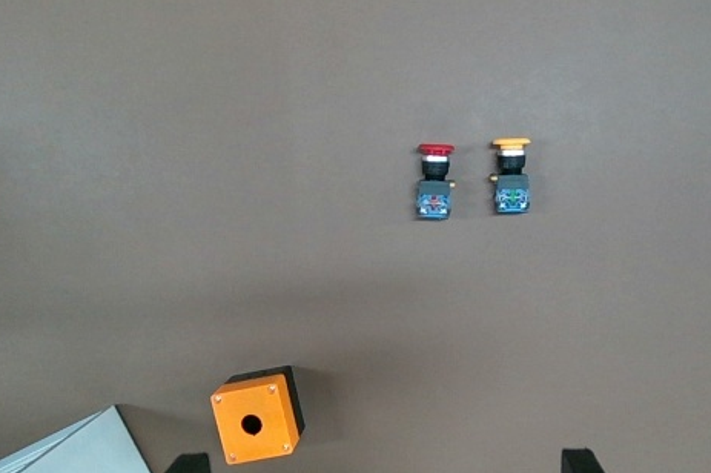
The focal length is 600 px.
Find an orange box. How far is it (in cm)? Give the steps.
Position in the image: (257, 404)
Edge pixels: (249, 374), (267, 458)
Size in the image = sqrt((267 - 249)**2 + (458 - 374)**2) = 86 px
True size ~ 8.9 cm
Depth = focal length * true size / size in the image = 600 * 8.9 / 86 = 62.1 cm
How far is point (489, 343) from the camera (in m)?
0.663
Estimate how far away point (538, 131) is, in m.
0.636
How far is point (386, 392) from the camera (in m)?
0.672
